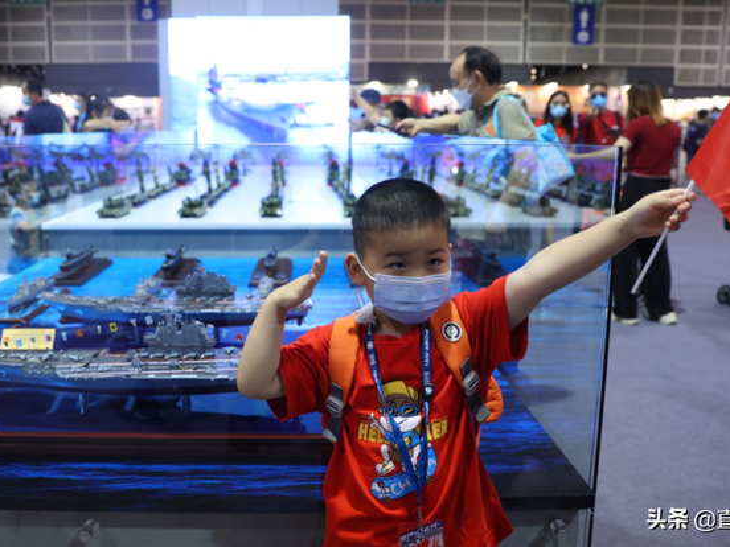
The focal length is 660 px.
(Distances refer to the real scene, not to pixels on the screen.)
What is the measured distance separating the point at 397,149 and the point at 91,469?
5.70 ft

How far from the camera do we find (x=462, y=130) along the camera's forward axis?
11.4 ft

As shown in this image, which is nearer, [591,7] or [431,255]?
[431,255]

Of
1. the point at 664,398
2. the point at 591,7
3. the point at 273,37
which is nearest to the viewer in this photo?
the point at 664,398

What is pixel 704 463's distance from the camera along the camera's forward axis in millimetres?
2973

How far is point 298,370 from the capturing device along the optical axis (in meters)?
1.30

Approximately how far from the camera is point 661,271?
16.9ft

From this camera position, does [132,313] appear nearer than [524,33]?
Yes

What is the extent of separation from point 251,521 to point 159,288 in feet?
3.62

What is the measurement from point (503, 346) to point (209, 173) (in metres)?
2.11

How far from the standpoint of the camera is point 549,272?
1.31 metres

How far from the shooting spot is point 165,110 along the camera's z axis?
9.96 meters

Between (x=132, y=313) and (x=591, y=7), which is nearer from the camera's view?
(x=132, y=313)

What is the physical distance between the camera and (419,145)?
3018 millimetres

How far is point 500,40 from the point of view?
1792cm

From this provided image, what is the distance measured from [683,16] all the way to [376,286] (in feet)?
65.8

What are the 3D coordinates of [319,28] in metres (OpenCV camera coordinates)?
(-0.51, -2.77, 7.47)

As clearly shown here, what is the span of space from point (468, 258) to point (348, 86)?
4.99m

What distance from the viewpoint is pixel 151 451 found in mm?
2207

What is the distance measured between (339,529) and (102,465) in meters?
1.16

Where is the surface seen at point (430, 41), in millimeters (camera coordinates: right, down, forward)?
(1774, -6286, 17899)

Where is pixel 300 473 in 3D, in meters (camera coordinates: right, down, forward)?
(-0.21, 0.65, 2.14)

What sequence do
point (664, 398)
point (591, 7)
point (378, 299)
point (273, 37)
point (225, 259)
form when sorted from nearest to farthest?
point (378, 299) → point (225, 259) → point (664, 398) → point (273, 37) → point (591, 7)
